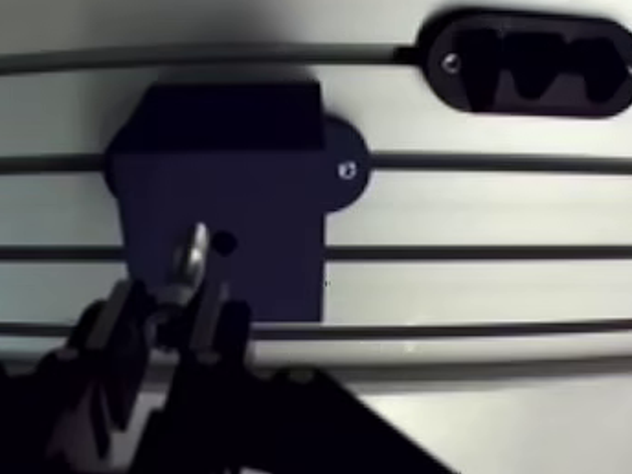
Estimate, in the real 3D scene, the distance from the surface at x=598, y=193 to the dark blue block at x=228, y=197.
A: 0.190 m B: 0.106 m C: 0.342 m
A
whether the surface at x=463, y=417 is farther from the viewer than the surface at x=305, y=320
A: No B: Yes
B
How far is the surface at x=610, y=177 located from the surface at x=234, y=149?
A: 0.193 m B: 0.386 m
A
Say the depth of the surface at x=234, y=149.
A: 1.750 m B: 0.239 m C: 0.465 m D: 0.902 m
B
camera to the surface at x=598, y=193 distance pls
A: 0.100 m B: 0.329 m C: 0.221 m D: 0.149 m
B
